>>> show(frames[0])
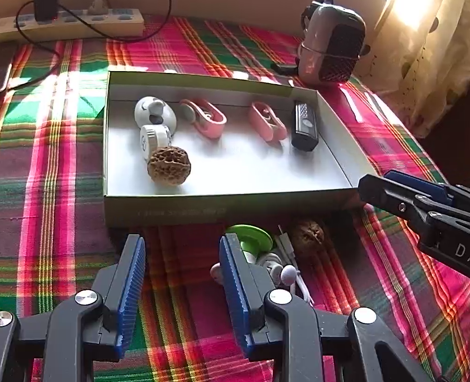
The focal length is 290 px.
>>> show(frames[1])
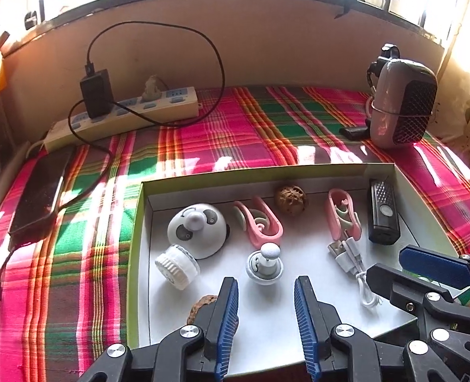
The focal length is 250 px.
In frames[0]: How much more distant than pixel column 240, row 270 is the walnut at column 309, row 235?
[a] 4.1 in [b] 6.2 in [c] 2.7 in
a
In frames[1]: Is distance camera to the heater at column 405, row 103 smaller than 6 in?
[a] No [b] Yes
a
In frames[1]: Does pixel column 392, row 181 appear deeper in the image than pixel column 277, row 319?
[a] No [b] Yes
b
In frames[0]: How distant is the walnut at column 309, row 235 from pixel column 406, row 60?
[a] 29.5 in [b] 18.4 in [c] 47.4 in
a
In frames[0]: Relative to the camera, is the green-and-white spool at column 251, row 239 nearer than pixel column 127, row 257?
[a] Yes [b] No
b
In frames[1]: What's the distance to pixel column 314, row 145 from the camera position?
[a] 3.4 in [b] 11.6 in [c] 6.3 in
b
